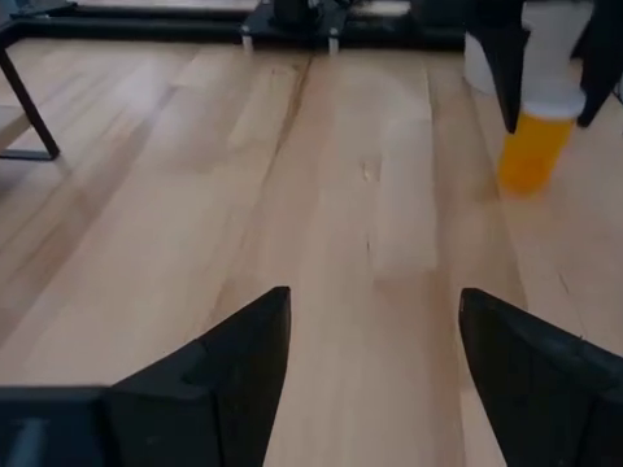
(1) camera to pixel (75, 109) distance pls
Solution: Roughly 0.442 meters
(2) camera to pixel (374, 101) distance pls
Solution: Roughly 0.430 meters
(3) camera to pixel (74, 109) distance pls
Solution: Roughly 0.442 meters
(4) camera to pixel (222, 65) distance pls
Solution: Roughly 0.504 meters
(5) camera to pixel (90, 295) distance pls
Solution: Roughly 0.270 meters
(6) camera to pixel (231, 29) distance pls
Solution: Roughly 0.546 meters
